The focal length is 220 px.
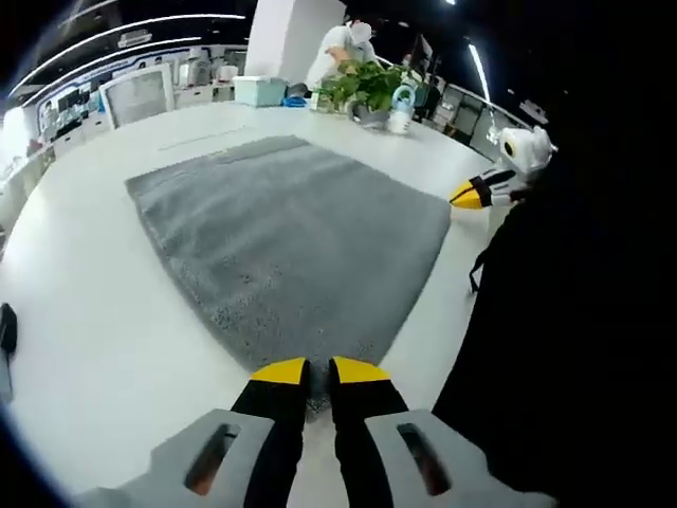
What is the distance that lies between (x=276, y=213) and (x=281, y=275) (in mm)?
81

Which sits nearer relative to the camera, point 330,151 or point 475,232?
point 475,232

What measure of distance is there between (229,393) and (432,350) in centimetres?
14.9

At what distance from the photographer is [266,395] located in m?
0.07

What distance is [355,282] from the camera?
181mm

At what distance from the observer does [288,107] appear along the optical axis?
77.1 centimetres

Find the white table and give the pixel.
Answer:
(95, 318)

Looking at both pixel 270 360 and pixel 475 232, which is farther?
pixel 475 232

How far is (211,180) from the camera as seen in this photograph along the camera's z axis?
0.25 metres

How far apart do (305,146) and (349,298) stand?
1.113ft

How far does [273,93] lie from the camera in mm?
715

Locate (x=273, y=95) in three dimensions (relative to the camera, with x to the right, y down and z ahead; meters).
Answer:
(-0.220, -0.659, 0.723)

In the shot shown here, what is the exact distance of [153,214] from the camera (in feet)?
0.61

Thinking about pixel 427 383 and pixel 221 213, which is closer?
pixel 427 383

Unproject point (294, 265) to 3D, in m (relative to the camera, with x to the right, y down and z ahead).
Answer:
(-0.026, 0.006, 0.180)

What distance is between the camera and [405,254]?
0.22 meters

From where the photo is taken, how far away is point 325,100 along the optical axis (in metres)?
0.72

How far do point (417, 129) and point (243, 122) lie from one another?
3.211ft
